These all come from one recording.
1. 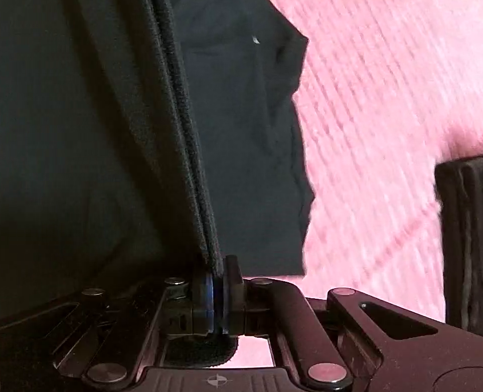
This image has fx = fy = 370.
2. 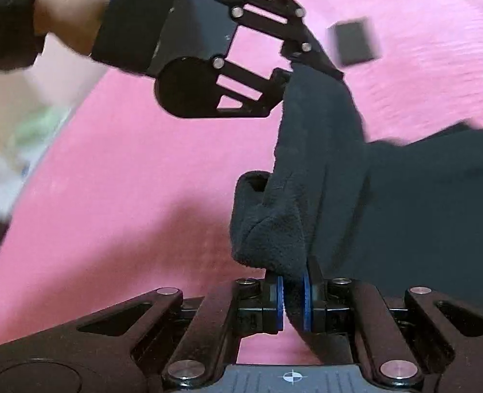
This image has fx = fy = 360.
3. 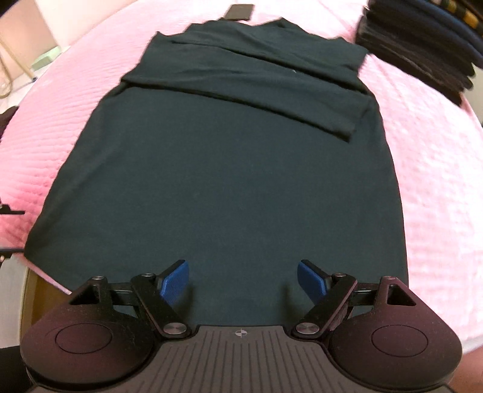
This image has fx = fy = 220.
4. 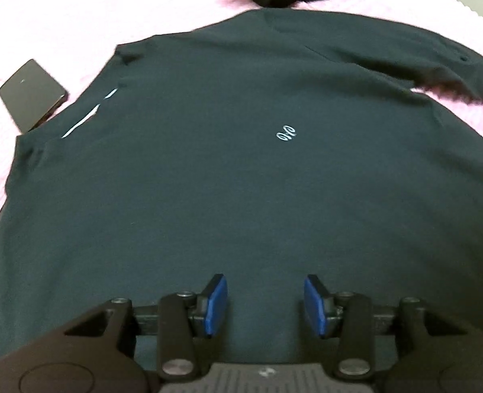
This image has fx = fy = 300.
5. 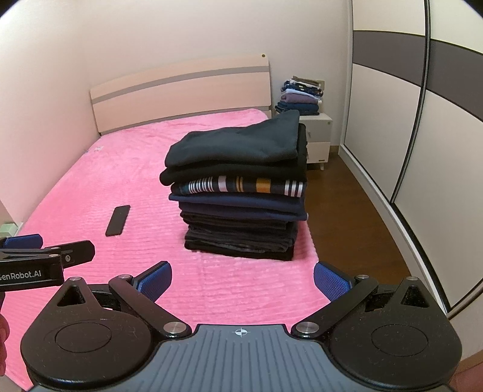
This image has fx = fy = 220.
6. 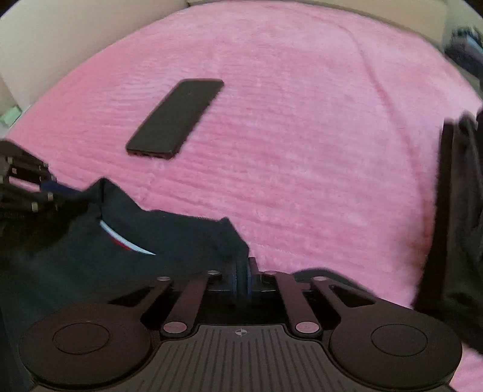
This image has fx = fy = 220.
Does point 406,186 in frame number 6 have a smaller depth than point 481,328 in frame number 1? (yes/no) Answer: Yes
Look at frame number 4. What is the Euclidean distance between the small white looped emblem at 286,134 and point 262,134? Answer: Approximately 18 mm
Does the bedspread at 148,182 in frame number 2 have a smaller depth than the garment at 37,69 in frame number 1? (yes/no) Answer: No
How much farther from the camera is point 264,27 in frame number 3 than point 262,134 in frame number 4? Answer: 171 mm
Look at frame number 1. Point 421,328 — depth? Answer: Approximately 73 mm
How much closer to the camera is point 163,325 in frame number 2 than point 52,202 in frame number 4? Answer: 132 mm
